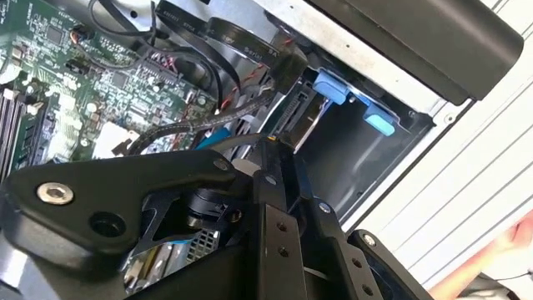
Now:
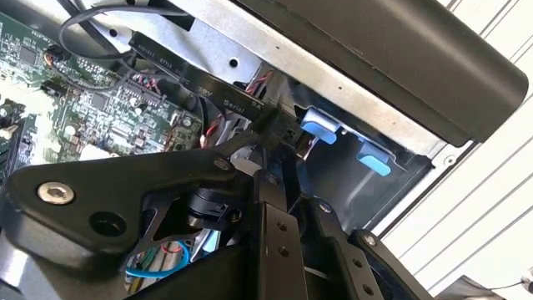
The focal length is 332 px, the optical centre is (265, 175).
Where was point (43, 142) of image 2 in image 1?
[66, 119]
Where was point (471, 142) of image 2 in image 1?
[470, 100]
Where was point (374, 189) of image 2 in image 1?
[380, 155]
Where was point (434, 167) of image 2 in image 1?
[435, 125]
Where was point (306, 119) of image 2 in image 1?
[317, 81]
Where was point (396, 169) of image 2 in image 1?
[400, 130]
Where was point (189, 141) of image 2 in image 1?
[203, 119]
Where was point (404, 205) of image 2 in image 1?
[407, 164]
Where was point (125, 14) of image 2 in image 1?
out of view
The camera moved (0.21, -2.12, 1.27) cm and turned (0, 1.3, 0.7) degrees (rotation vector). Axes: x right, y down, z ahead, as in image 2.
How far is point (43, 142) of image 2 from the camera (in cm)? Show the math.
In image 1: (66, 119)
Lens distortion: small
Without the rotation = (66, 119) rotated by (0, -1.3, -0.7) degrees = (55, 121)
Parallax in y = 121 − 142 = -21 px
Pixels from centre = 121 − 175 = -54 px
Depth = (focal length × move down − pixels from centre × move ahead) / parallax = (332 × (-2.12) − (-54) × 1.27) / (-21) = (-703.84 − (-68.58)) / (-21) = -635.26 / (-21) = 30.3 cm
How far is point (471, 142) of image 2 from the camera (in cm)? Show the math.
In image 1: (470, 100)
Lens distortion: small
Without the rotation = (470, 100) rotated by (0, -1.3, -0.7) degrees = (459, 99)
Parallax in y = 99 − 142 = -43 px
Pixels from centre = 99 − 175 = -76 px
Depth = (focal length × move down − pixels from centre × move ahead) / parallax = (332 × (-2.12) − (-76) × 1.27) / (-43) = (-703.84 − (-96.52)) / (-43) = -607.32 / (-43) = 14.1 cm
